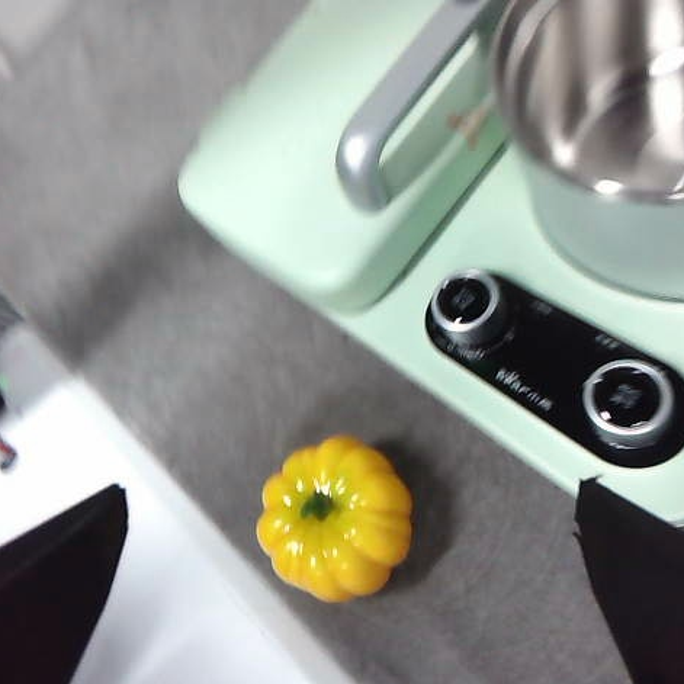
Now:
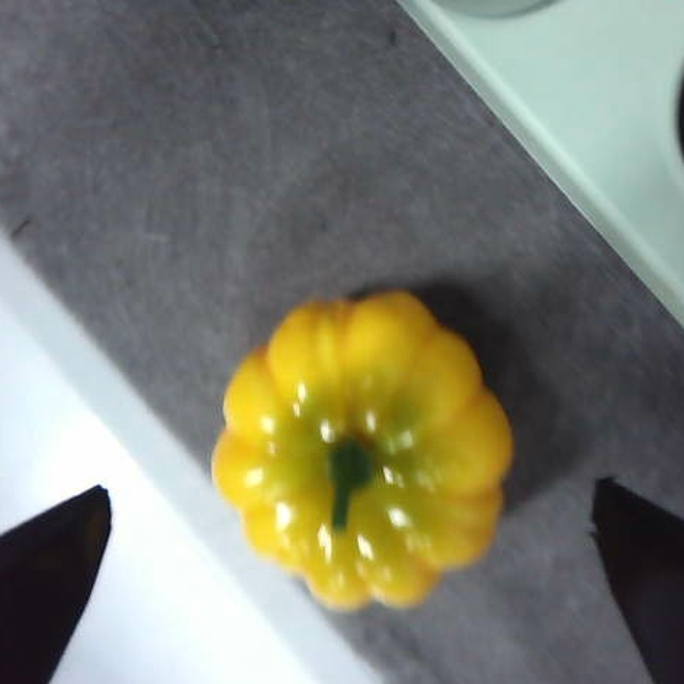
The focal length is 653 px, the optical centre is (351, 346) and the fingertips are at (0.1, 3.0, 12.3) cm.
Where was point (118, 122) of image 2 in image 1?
[223, 402]
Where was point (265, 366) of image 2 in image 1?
[281, 474]
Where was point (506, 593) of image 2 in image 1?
[441, 616]
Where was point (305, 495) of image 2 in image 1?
[299, 526]
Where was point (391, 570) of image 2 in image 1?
[346, 563]
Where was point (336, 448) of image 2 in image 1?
[311, 499]
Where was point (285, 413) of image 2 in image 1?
[289, 489]
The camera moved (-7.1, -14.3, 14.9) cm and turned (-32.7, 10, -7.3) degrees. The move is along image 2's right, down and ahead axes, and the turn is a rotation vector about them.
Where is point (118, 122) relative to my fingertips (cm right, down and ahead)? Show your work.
In image 1: (223, 402)
Lens distortion: small
Corrected for the turn = (223, 402) rotated by (32.7, -10, 7.3) degrees = (89, -37)
Disparity in y = -37 - 122 = -159 px
Pixels from centre = -37 - 346 = -383 px
Depth = (focal length * move down - pixels from centre * move ahead) / disparity = (653 * (-14.3) - (-383) * 14.9) / (-159) = (-9337.9 - (-5706.7)) / (-159) = -3631.2 / (-159) = 22.8 cm
Right of the camera = (x - centre x) * depth / focal length = (118 - 351) * 22.8 / 653 = -8.1 cm
Down from the camera = (y - centre y) * depth / focal length = (122 - 346) * 22.8 / 653 = -7.8 cm
From the fingertips = (right, down, depth) - fingertips = (-8.1, -7.8, 22.8) - (0.1, 3.0, 12.3) = (-8.2, -10.8, 10.5) cm
If I closed now, would that point be between the fingertips? no
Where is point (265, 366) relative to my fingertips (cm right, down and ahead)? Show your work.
In image 1: (281, 474)
Lens distortion: small
Corrected for the turn = (281, 474) rotated by (32.7, -10, 7.3) degrees = (160, 65)
Disparity in y = 65 - 366 = -301 px
Pixels from centre = 65 - 346 = -281 px
Depth = (focal length * move down - pixels from centre * move ahead) / disparity = (653 * (-14.3) - (-281) * 14.9) / (-301) = (-9337.9 - (-4186.9)) / (-301) = -5151 / (-301) = 17.1 cm
Right of the camera = (x - centre x) * depth / focal length = (265 - 351) * 17.1 / 653 = -2.3 cm
Down from the camera = (y - centre y) * depth / focal length = (366 - 346) * 17.1 / 653 = 0.5 cm
From the fingertips = (right, down, depth) - fingertips = (-2.3, 0.5, 17.1) - (0.1, 3.0, 12.3) = (-2.4, -2.5, 4.8) cm
If I closed now, would that point be between the fingertips? no
